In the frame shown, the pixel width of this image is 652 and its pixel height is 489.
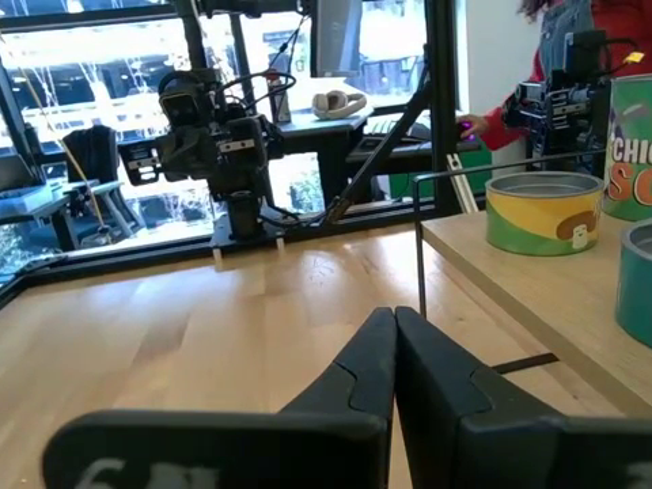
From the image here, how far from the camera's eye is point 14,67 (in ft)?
10.406

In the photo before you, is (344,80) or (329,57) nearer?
(329,57)

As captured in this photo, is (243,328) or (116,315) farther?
(116,315)

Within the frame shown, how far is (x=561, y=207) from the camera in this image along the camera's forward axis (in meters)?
0.222

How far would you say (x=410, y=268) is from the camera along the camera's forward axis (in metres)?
0.604

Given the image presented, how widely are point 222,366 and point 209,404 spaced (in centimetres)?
5.6

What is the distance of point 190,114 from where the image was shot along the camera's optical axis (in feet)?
1.912

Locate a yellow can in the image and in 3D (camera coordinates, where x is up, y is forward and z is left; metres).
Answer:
(542, 211), at (0.018, 0.226, -0.114)

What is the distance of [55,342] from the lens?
539mm

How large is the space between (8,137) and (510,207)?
153.09 inches

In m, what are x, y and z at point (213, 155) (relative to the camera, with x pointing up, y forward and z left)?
(0.113, 0.568, 0.142)

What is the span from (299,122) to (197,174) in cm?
86.1

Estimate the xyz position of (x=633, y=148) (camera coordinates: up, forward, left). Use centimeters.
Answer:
(5.7, 25.2, -18.4)

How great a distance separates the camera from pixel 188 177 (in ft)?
1.799

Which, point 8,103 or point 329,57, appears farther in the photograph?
point 8,103

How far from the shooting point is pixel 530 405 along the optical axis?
59 millimetres

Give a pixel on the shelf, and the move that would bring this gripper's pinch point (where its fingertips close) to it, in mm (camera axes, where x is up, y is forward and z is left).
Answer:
(524,276), offset (4, 105, -84)

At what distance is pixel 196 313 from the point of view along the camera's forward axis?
1.855 ft

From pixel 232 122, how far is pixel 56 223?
2126 millimetres
